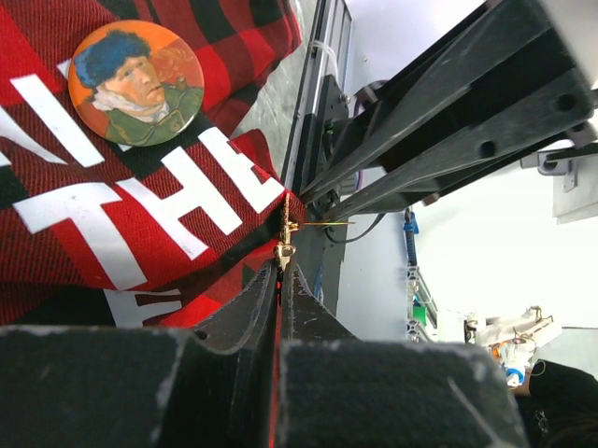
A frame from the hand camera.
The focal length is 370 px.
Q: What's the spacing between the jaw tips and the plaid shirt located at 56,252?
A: 3.1 in
